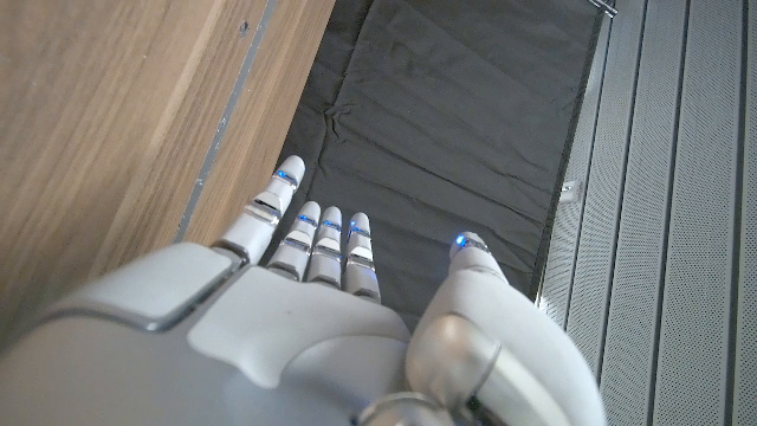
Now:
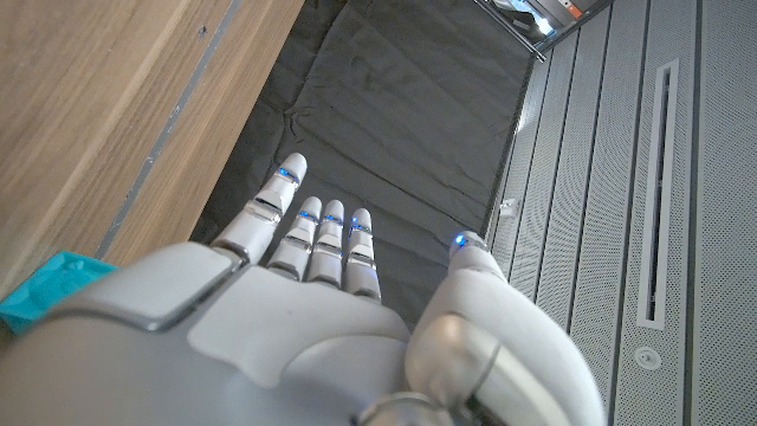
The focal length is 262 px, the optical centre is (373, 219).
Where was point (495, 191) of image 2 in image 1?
[561, 175]
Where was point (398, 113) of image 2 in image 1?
[444, 98]
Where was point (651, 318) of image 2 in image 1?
out of view
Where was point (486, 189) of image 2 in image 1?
[551, 174]
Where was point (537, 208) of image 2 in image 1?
[606, 189]
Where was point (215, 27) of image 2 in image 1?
[257, 22]
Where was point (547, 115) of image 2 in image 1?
[613, 78]
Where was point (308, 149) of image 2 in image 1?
[352, 150]
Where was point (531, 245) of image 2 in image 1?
[600, 232]
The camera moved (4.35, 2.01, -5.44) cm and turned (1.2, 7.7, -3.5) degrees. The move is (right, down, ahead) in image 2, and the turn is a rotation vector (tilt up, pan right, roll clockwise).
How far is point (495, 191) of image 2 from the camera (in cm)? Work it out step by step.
In image 1: (561, 175)
Lens distortion: small
Corrected for the turn = (561, 175) rotated by (-1.2, -7.7, 3.5) degrees = (514, 194)
Shift in x = 514 - 495 = 19 px
Pixels from centre = 514 - 373 = 141 px
Depth = (focal length * move right - pixels from centre * move ahead) / shift = (262 * 4.35 - 141 * (-5.44)) / 19 = (1139.7 - (-767.04)) / 19 = 1906.74 / 19 = 100.4 cm
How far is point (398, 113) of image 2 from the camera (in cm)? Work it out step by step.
In image 1: (444, 98)
Lens distortion: small, but non-square pixels can throw off triangulation
Depth by eye ≈ 87.5 cm
